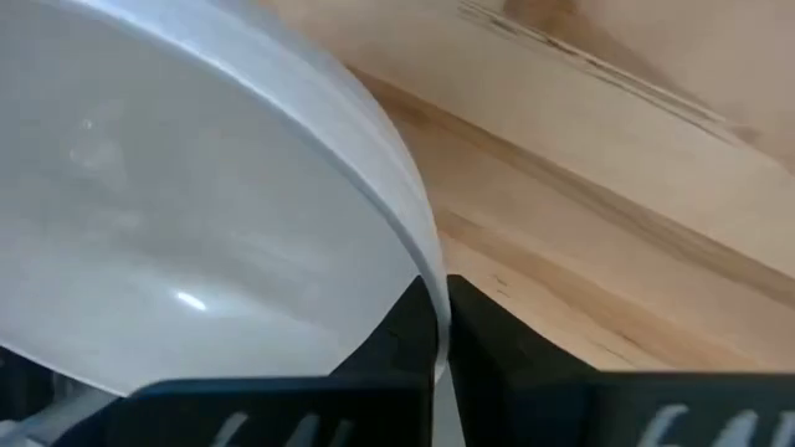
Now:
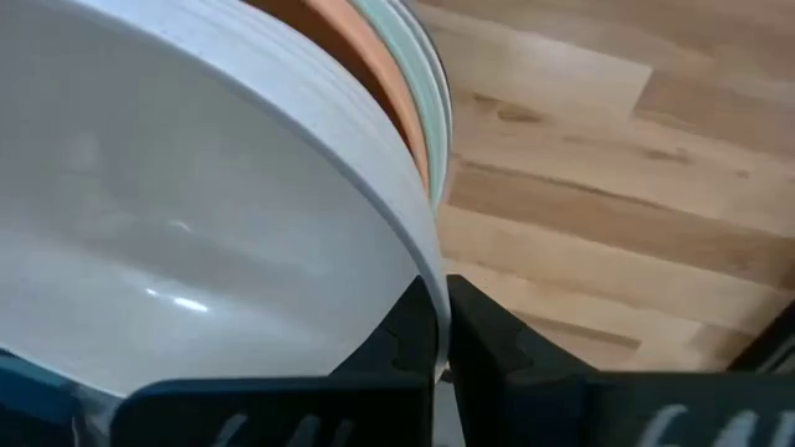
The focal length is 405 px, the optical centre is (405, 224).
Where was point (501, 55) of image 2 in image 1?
out of view
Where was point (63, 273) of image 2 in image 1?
out of view
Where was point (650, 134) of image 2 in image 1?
out of view
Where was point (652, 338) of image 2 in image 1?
out of view
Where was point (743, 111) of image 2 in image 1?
out of view
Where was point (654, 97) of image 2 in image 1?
out of view
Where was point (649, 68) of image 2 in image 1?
out of view
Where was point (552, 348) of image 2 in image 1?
on the gripper
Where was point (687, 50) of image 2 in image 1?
out of view
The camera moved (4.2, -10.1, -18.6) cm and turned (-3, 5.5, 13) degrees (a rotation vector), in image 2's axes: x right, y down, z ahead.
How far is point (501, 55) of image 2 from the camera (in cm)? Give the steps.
Match in image 1: out of view, so can't triangulate
Estimated depth ~ 25.8 cm
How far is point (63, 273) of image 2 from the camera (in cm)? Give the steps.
Match in image 1: out of view, so can't triangulate
Estimated depth ~ 13.8 cm
